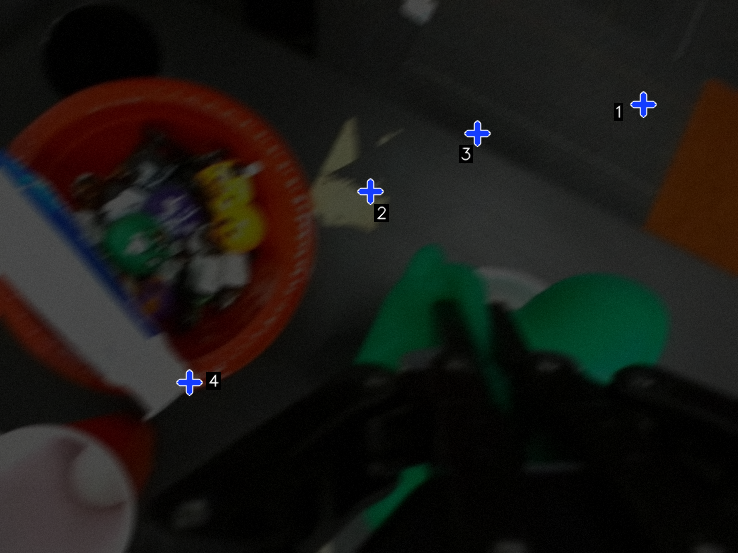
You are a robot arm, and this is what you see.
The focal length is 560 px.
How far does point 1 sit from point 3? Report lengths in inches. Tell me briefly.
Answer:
Close to 15.1 in.
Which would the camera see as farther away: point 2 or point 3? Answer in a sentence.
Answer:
Point 3 is more distant.
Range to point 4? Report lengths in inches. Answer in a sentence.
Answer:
It's 11.1 in away.
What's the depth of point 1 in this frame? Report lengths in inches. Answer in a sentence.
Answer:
It's 48.9 in away.
